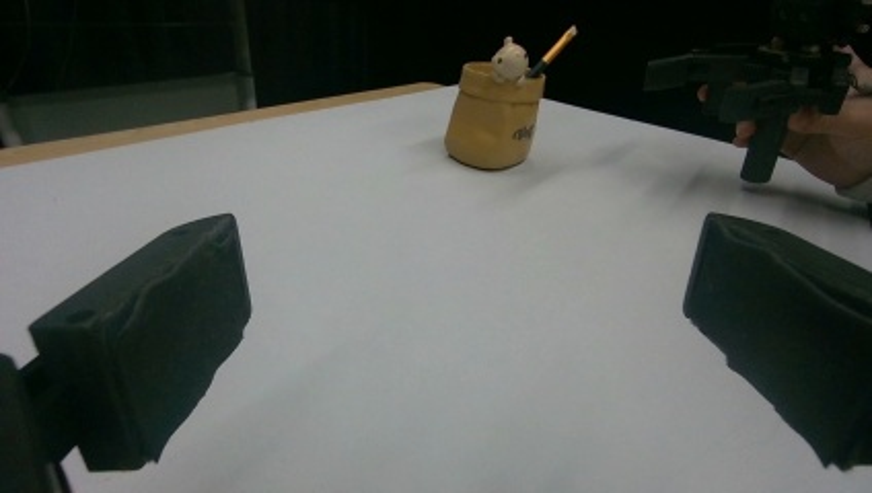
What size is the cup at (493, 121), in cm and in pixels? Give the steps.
Actual size ≈ 7.1 cm
Opposite edges: (481, 167), (504, 81)
Size in the image = √((504 − 481)² + (167 − 81)²) = 89 px
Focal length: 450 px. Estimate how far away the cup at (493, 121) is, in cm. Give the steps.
Distance from the camera = focal length × actual size ÷ size in the image = 450 × 7.1 ÷ 89 = 35.9 cm
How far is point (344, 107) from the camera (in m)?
0.519
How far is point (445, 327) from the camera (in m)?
0.212
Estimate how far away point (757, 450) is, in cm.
16.8
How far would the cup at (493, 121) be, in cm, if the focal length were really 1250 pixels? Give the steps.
Distance from the camera = focal length × actual size ÷ size in the image = 1250 × 7.1 ÷ 89 = 99.7 cm
